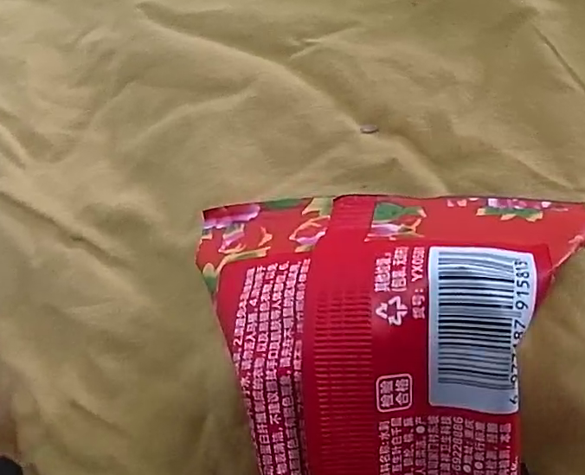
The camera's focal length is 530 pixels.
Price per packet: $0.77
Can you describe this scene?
A red packet with floral decoration, white printed text and a barcode lies on a wrinkled, yellowish-brown cloth-like surface. A tiny pale speck sits on the surface above the packet. Small dark shapes are just visible at the bottom corners of the photo.
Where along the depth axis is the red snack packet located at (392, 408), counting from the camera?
3.1 in
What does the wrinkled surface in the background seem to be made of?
Fabric
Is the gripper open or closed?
It seems open, though barely visible
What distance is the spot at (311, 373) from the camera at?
3.2 in
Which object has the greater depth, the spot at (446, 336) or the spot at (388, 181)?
The spot at (388, 181)
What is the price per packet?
$0.77
